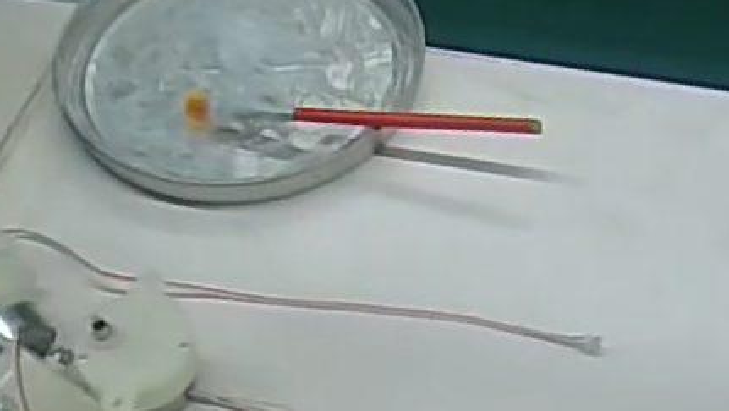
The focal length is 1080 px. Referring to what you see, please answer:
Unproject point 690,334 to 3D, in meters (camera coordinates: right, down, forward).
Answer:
(0.096, 0.038, 0.315)

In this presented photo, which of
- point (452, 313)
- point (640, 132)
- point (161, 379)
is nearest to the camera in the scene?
point (161, 379)

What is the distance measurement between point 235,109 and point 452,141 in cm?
7.6

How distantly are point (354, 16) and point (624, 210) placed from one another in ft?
0.46

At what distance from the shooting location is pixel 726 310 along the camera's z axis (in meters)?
0.32

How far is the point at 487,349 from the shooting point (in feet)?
1.05

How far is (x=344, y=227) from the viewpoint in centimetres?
34.6

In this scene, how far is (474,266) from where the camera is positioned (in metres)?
0.34

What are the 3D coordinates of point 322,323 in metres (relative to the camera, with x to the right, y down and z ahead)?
(-0.012, 0.035, 0.320)

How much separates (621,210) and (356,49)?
4.89 inches

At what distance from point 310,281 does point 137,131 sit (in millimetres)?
95

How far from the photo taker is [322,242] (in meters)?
0.34

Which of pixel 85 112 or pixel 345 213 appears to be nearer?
pixel 345 213

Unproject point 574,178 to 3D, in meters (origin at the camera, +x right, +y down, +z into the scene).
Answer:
(0.068, -0.009, 0.349)

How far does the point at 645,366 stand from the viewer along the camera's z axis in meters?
0.31

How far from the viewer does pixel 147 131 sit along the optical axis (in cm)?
38.2

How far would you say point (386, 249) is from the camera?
1.115ft

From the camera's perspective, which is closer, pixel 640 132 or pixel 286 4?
pixel 640 132

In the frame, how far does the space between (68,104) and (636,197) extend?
20.0 cm

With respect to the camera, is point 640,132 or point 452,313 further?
point 640,132

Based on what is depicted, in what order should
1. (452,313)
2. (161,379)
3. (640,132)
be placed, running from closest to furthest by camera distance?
1. (161,379)
2. (452,313)
3. (640,132)

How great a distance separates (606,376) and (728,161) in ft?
0.29

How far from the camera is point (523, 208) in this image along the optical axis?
0.34 m
